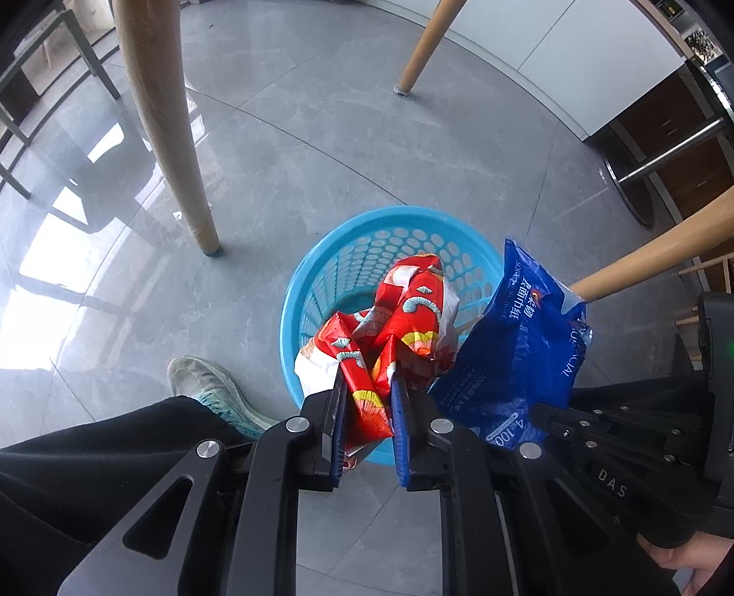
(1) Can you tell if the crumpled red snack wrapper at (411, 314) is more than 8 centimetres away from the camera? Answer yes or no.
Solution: yes
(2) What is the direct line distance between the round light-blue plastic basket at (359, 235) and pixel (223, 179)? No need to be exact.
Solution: Just about 42 centimetres.
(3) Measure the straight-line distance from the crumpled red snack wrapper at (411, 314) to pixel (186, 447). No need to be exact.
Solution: 28 centimetres or so.
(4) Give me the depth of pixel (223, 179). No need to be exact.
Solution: Somewhere near 54 centimetres.
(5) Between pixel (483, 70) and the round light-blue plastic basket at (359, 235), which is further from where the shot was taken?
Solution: Probably pixel (483, 70).
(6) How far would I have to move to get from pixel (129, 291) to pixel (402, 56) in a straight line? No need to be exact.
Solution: Somewhere around 103 centimetres.
